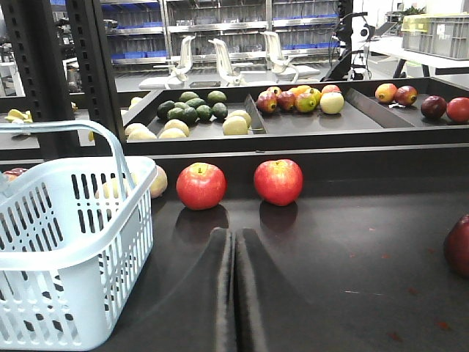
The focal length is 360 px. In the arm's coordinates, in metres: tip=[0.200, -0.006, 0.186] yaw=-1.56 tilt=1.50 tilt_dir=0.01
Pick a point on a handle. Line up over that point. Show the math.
Handle: at (34, 126)
Where the gripper would land: below the image
Gap right in the image ≈ -0.225 m
Gap up in the image ≈ 0.305 m
Image right, in the arm's axes = (cos(yaw), sin(yaw)) = (cos(-1.56), sin(-1.56)) = (0.011, -1.000)
Image up, in the arm's axes = (-sin(yaw), cos(yaw)) = (1.000, 0.011)
Move = gap right · image right + gap up · image up = -0.225 · (0.011, -1.000) + 0.305 · (1.000, 0.011) = (0.303, 0.228) m
New position = tip + move = (0.200, -0.006) + (0.303, 0.228) = (0.503, 0.222) m
Length of the move = √(0.303² + 0.228²) = 0.379 m
Lined up to begin with (within 0.02 m)? 0.379 ≥ 0.02, so no
